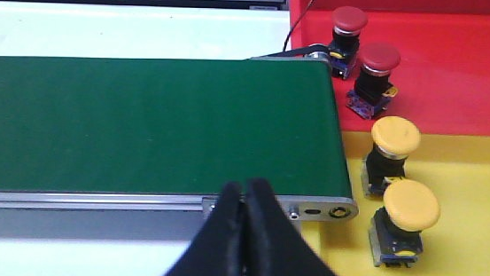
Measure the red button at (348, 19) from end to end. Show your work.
Physical span: about 3.5 cm
Endpoints: (332, 19), (367, 19)
Span in pixels = 367 - 332 = 35 px
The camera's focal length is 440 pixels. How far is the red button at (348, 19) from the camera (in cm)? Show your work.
Depth = focal length * physical span / span in pixels = 440 * 3.5 / 35 = 44.0 cm
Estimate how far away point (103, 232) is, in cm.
37.5
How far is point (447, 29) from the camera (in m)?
0.563
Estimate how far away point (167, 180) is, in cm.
32.7
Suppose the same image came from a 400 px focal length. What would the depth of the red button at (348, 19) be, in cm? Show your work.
Depth = focal length * physical span / span in pixels = 400 * 3.5 / 35 = 40.0 cm
